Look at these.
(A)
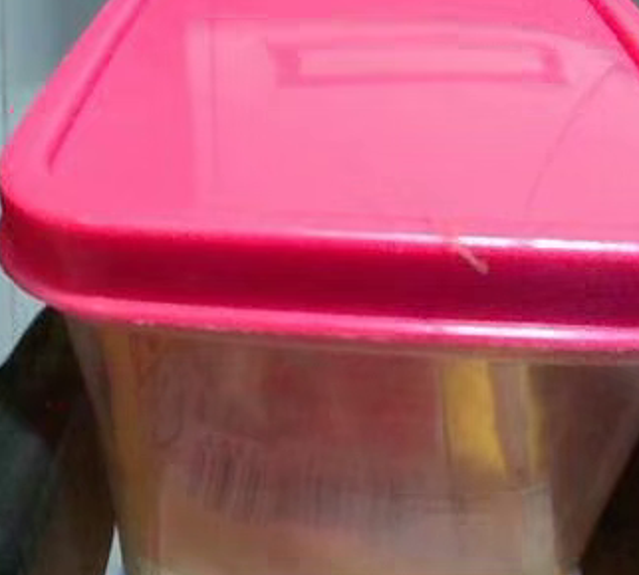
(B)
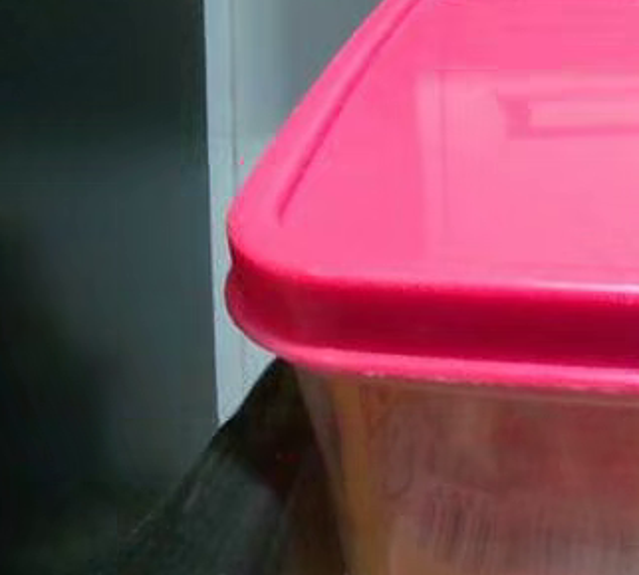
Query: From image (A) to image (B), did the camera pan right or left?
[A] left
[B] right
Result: A
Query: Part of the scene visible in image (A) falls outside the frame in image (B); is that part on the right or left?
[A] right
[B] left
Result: A
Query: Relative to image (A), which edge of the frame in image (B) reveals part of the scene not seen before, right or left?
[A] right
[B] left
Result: B
